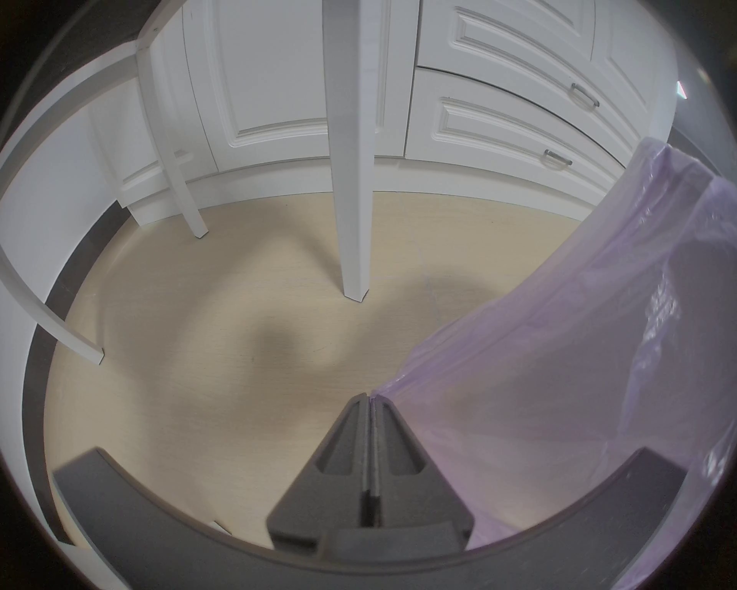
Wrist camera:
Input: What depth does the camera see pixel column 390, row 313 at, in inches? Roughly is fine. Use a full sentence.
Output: The z-distance from the camera to pixel column 390, row 313 is 10 inches.
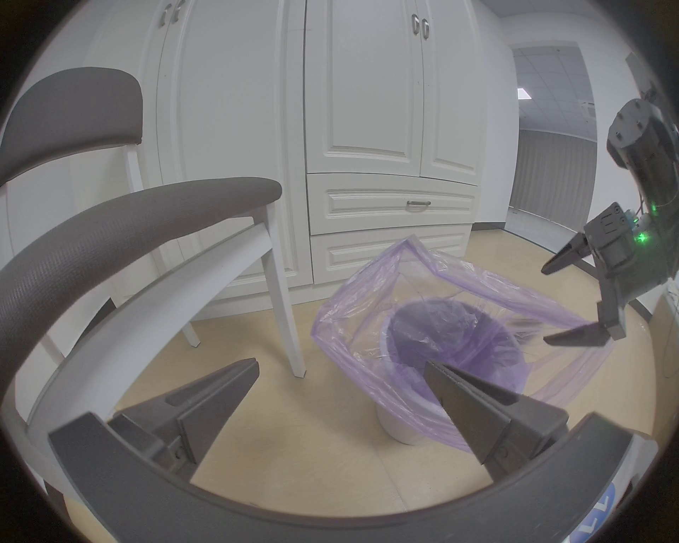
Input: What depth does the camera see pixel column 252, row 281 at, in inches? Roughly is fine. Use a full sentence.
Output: The z-distance from the camera to pixel column 252, row 281 is 22 inches.
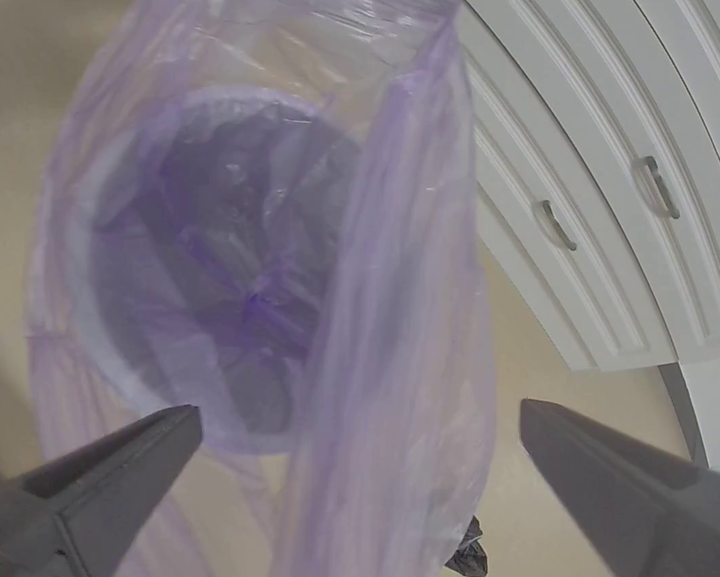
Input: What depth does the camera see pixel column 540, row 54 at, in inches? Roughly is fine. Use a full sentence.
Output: The z-distance from the camera to pixel column 540, row 54 is 15 inches.
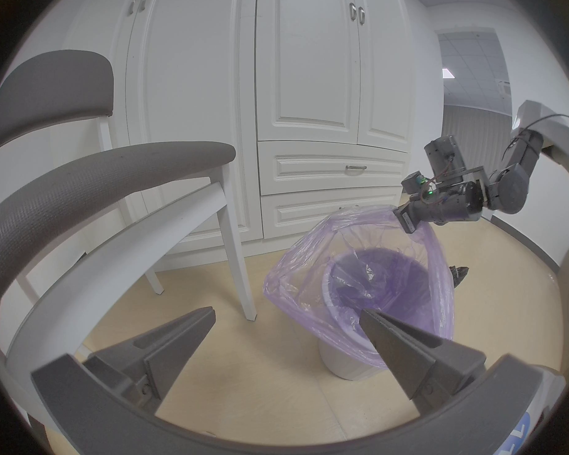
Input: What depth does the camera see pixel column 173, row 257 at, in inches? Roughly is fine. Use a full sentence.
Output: The z-distance from the camera to pixel column 173, row 257 is 22 inches.
